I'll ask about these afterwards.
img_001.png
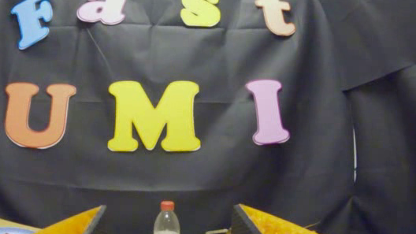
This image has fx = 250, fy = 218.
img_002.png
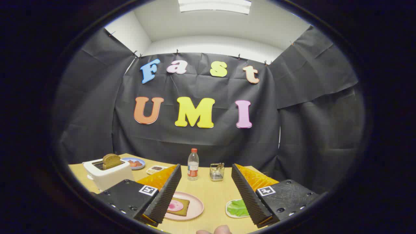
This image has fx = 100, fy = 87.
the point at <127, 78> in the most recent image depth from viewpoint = 0.828m.
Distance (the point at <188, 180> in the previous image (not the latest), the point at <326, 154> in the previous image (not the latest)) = 0.608m.
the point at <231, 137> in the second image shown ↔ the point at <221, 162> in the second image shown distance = 0.295m.
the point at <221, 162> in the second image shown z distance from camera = 0.909m.
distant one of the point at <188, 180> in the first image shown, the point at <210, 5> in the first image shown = The point at <210, 5> in the first image shown.
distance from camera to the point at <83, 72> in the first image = 0.935m.
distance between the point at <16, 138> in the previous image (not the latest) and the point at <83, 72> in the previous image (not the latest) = 0.425m.
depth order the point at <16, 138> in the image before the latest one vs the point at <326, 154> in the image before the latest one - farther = The point at <326, 154> in the image before the latest one.
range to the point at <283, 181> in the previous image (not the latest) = 1.016m.
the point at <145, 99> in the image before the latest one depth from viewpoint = 0.975m.
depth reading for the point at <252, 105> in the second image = 1.001m.
